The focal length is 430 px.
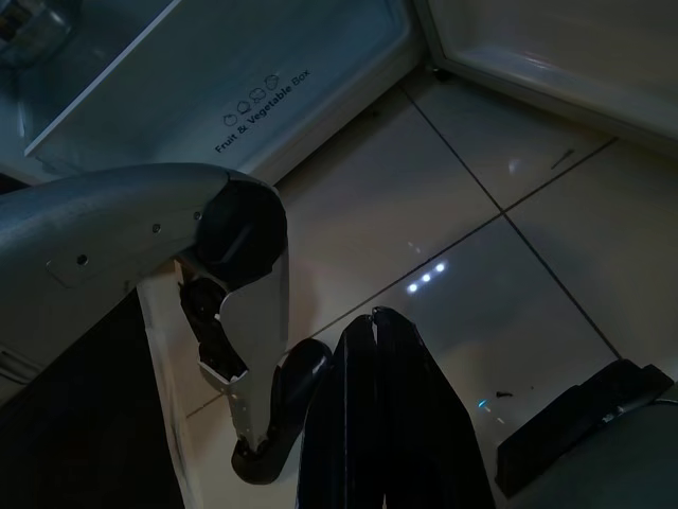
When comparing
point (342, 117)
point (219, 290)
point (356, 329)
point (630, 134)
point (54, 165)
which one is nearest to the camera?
point (356, 329)

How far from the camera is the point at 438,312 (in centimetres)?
54.2

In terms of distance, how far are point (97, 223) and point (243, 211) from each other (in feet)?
0.361

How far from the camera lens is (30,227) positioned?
0.220 m

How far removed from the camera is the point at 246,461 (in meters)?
0.564

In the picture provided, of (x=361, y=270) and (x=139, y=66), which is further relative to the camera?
(x=361, y=270)

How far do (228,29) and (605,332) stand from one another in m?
0.535

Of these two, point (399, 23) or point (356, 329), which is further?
point (399, 23)

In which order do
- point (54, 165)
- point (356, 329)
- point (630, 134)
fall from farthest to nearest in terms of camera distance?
point (54, 165) → point (630, 134) → point (356, 329)

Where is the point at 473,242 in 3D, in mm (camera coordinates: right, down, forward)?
(174, -8, 553)

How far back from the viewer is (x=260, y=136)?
63.1 cm

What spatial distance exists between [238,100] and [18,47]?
0.828ft

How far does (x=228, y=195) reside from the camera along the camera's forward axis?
1.055 ft

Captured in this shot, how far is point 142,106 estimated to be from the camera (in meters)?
0.522

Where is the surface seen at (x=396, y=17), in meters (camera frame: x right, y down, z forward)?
(0.081, -0.320, 0.594)

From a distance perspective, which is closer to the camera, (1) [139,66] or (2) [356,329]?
(2) [356,329]

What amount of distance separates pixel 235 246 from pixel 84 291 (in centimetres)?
11.2

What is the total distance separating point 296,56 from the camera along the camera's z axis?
577 mm

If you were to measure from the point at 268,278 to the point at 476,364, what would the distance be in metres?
0.274

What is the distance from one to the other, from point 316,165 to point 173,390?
1.463 ft

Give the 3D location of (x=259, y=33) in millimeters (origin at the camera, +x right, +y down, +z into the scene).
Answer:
(-98, -265, 529)

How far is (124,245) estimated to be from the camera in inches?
10.24

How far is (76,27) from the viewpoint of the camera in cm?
53.1
